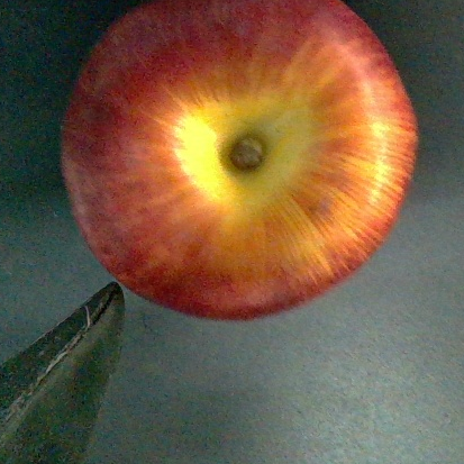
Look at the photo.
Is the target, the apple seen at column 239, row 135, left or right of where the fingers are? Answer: left
